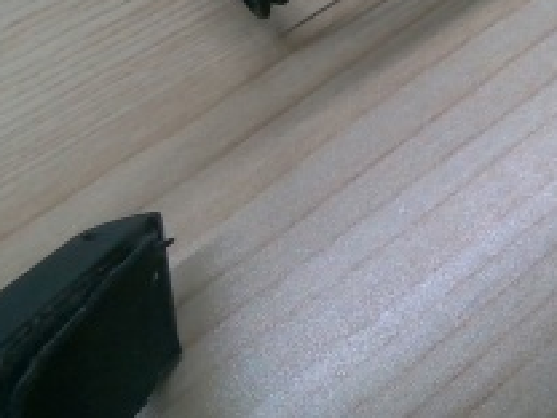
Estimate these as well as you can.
Check whether the distance from the camera to the surface at column 228, row 89 exceeds 18 centimetres.

No

Tell me the distance between the camera and the surface at column 536, row 49. Give it in cm. Round it.

About 11 centimetres

Which one's nearer, the surface at column 547, row 25 or the surface at column 523, row 387?

The surface at column 523, row 387

Now find how far the surface at column 228, row 89 is from the surface at column 547, row 25. Give it in cm. Round it.

About 7 centimetres

At what distance from the camera does the surface at column 255, row 186 appear (cm)? Round it.

About 11 centimetres

What depth does the camera see the surface at column 218, row 381 at (cm)? Round it.

About 10 centimetres

What's the camera's distance to the surface at column 172, row 266 (cm)? Round it.

About 11 centimetres

